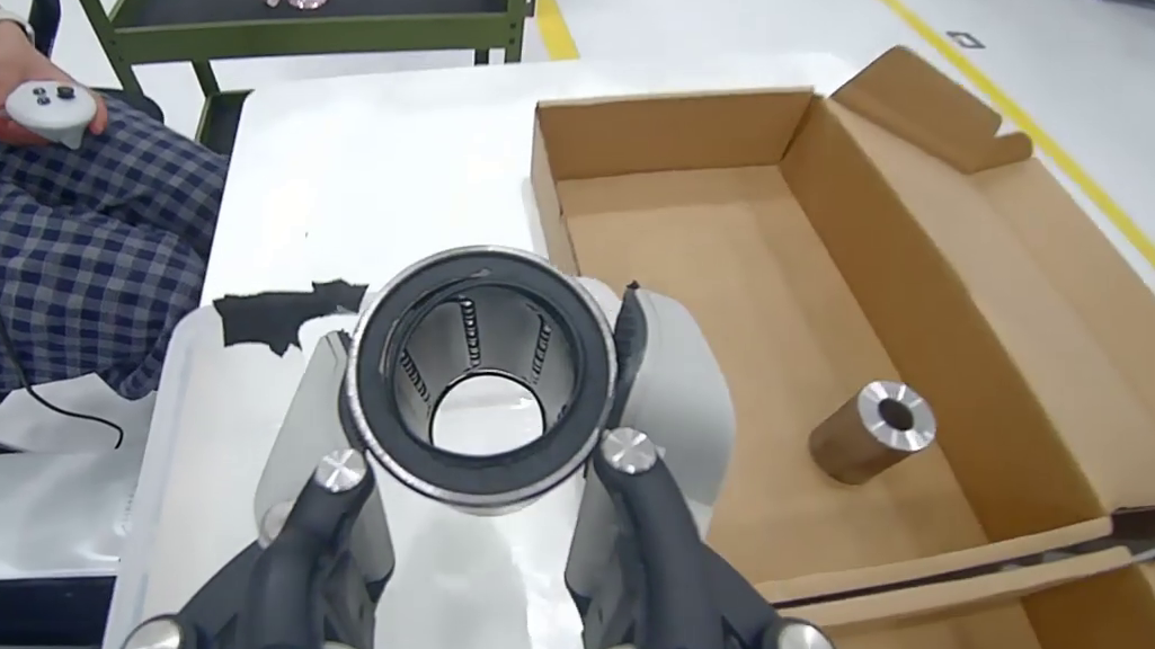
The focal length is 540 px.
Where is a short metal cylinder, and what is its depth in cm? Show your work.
Pixel: (871, 433)
Edges: (815, 461), (925, 401)
Apparent size = √((925 − 815)² + (461 − 401)²) = 125 px
Physical size ≈ 6.3 cm
Depth = focal length × physical size ÷ apparent size = 540 × 6.3 ÷ 125 = 27.2 cm
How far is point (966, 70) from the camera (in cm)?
171.4
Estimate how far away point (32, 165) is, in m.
0.494
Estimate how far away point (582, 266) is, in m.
0.376
